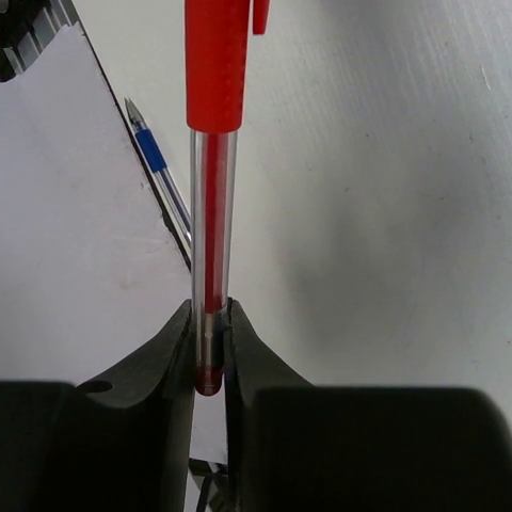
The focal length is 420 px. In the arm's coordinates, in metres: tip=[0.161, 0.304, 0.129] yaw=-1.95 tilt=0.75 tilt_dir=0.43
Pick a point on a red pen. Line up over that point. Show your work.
Red pen: at (217, 24)
Going straight down, the gripper lands at: (334, 226)
Gap right in the picture ≈ 0.032 m, after correcting for the viewing angle (in raw pixels, the point is left of the landing spot)
Gap up in the picture ≈ 0.083 m
Picture right, in the arm's axes = (cos(yaw), sin(yaw)) = (cos(-1.95), sin(-1.95)) = (-0.370, -0.929)
Picture up, in the arm's axes = (-sin(yaw), cos(yaw)) = (0.929, -0.370)
Move = gap right × picture right + gap up × picture up = 0.032 × (-0.370, -0.929) + 0.083 × (0.929, -0.370) = (0.065, -0.060) m
Goal = tip + move = (0.161, 0.304) + (0.065, -0.060) = (0.226, 0.244) m
Distance to move = √(0.065² + (-0.060)²) = 0.088 m
Lined up before moving (within 0.02 m)? 0.088 ≥ 0.02, so no
